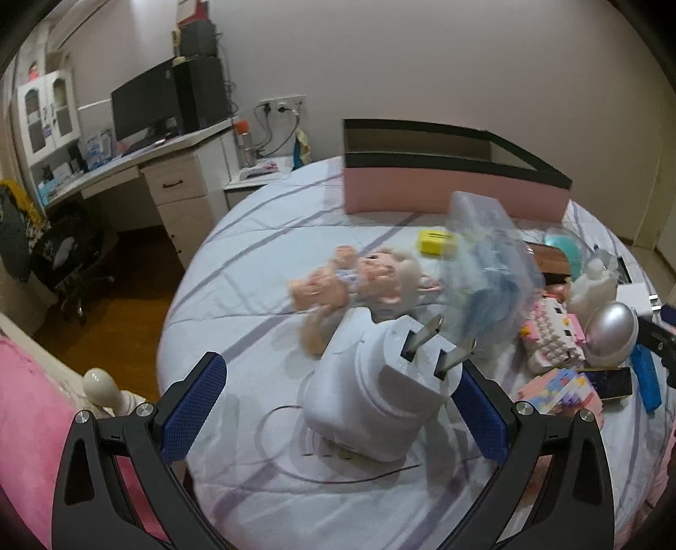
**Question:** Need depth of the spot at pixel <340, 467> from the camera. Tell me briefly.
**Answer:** 86 mm or so.

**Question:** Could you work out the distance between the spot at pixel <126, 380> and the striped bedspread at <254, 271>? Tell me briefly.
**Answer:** Roughly 1169 mm in a straight line.

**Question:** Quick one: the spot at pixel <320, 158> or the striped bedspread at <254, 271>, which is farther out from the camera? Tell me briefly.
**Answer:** I'd go with the spot at pixel <320, 158>.

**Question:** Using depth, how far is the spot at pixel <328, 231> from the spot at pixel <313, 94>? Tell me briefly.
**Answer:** Close to 1265 mm.

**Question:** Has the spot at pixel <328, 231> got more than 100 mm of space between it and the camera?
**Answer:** yes

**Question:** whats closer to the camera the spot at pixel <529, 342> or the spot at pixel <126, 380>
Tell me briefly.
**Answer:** The spot at pixel <529, 342> sits closer.

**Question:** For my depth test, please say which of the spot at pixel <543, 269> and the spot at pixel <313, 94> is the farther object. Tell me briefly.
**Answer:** The farther one is the spot at pixel <313, 94>.

